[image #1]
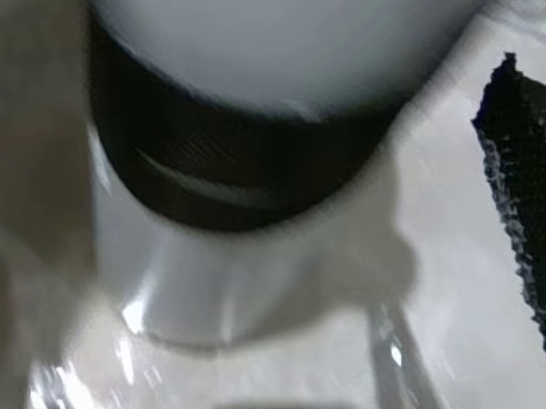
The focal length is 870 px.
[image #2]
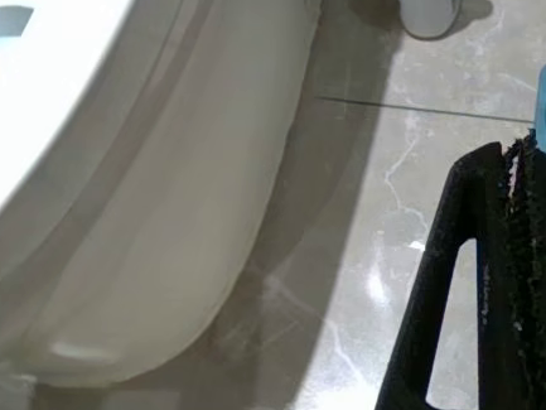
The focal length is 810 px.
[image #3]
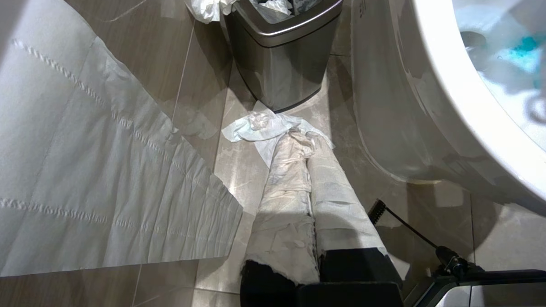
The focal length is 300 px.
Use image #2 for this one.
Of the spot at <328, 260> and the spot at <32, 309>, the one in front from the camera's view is the spot at <32, 309>.
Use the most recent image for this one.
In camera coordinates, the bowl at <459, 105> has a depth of 278 mm.
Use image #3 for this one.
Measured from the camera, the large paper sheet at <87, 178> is 140 mm away.
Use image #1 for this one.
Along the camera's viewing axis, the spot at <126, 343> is 258 mm out.
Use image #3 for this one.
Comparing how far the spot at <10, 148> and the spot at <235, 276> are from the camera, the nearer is the spot at <10, 148>.
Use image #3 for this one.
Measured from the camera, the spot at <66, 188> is 126 mm away.
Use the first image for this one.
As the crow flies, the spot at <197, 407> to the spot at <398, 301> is 69 mm.
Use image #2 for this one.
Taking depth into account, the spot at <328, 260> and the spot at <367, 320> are 69 mm apart.
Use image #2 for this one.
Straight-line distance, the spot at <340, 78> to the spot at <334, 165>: 102 mm.
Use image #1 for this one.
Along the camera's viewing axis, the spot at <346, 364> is 269 mm out.
